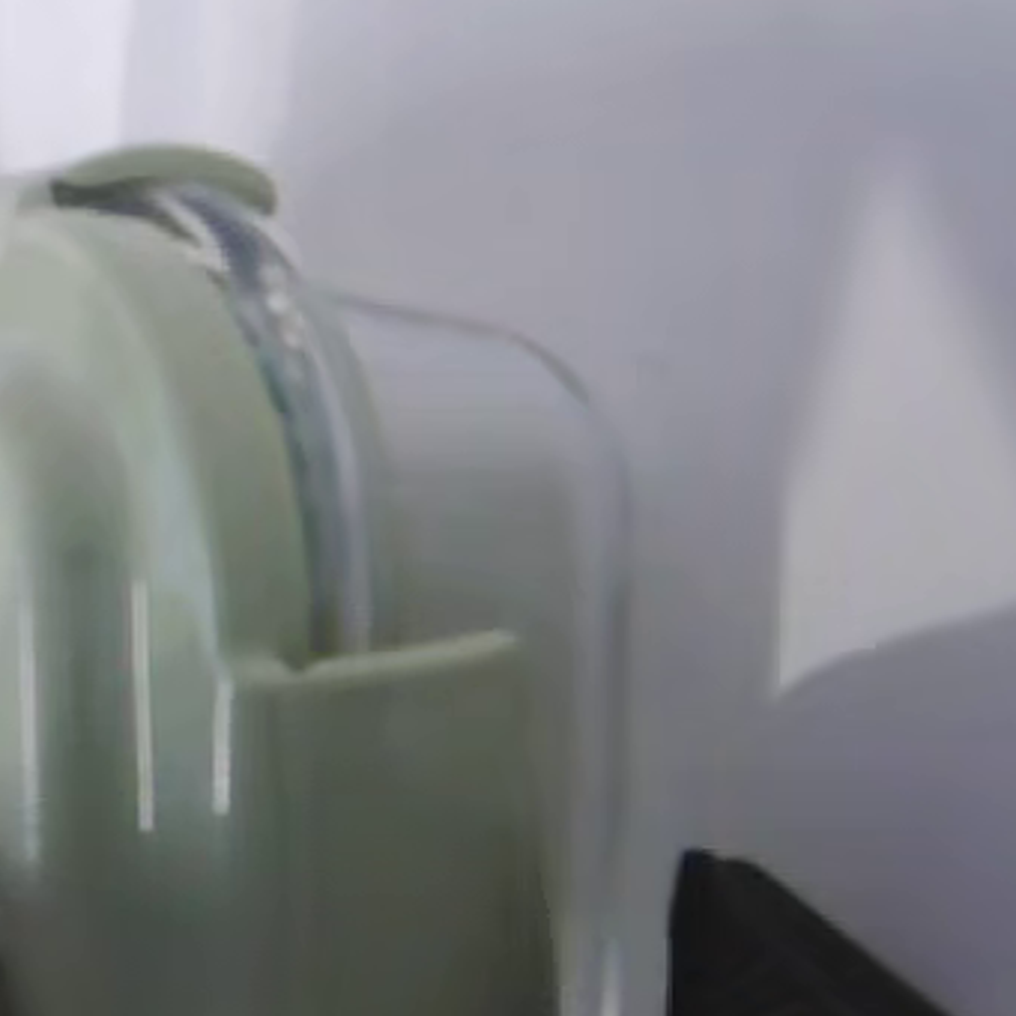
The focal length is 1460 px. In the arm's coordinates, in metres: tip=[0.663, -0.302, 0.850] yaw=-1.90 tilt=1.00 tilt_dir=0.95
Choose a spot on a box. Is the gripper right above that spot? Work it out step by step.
Box: at (240, 883)
Spot straight below the gripper: (294, 952)
Error right in the image ≈ 0.016 m (measured parallel to the ground, though from here the point appears left of the landing spot)
Error up in the image ≈ 0.014 m
Image right, in the arm's axes = (cos(yaw), sin(yaw)) = (cos(-1.90), sin(-1.90)) = (-0.323, -0.946)
Image up, in the arm's axes = (-sin(yaw), cos(yaw)) = (0.946, -0.323)
Move = error right × image right + error up × image up = 0.016 × (-0.323, -0.946) + 0.014 × (0.946, -0.323) = (0.008, -0.020) m
Goal = tip + move = (0.663, -0.302) + (0.008, -0.020) = (0.671, -0.322) m
Length of the move = √(0.008² + (-0.020)²) = 0.022 m
Lined up (within 0.02 m)? 0.022 ≥ 0.02, so no
